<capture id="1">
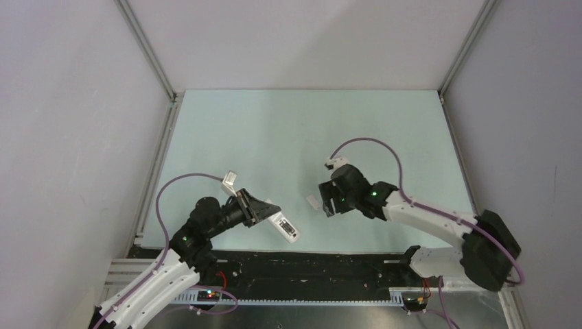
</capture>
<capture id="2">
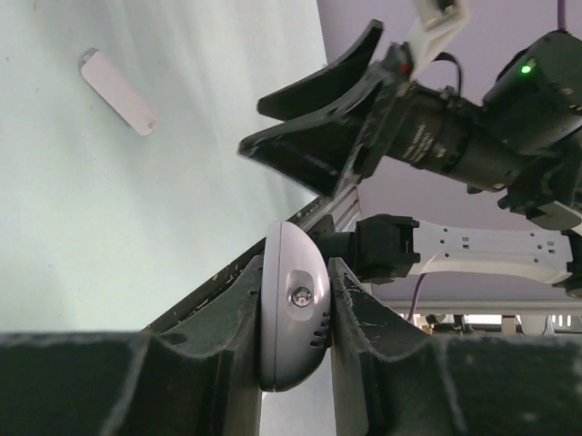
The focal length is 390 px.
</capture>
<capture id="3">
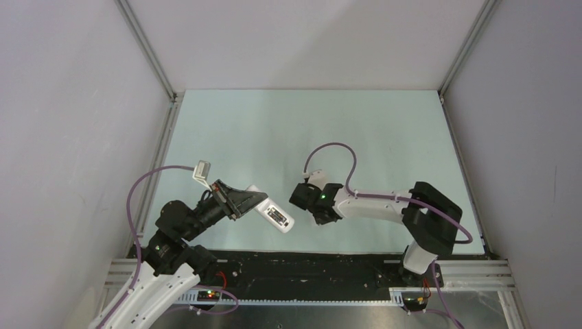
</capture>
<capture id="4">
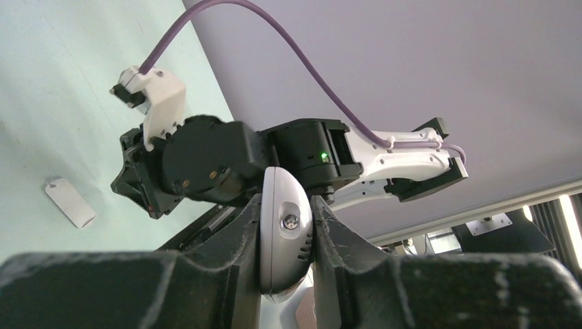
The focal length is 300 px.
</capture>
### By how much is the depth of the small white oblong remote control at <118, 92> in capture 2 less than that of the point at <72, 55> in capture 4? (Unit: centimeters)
12.8 centimeters

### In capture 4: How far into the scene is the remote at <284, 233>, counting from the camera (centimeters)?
10.5 centimeters

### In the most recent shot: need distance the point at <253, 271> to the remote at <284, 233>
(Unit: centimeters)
1.9 centimeters

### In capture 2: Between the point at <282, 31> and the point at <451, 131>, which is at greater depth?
The point at <282, 31>

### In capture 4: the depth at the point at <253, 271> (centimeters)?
9.1 centimeters

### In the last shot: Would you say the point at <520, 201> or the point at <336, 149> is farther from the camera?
The point at <520, 201>

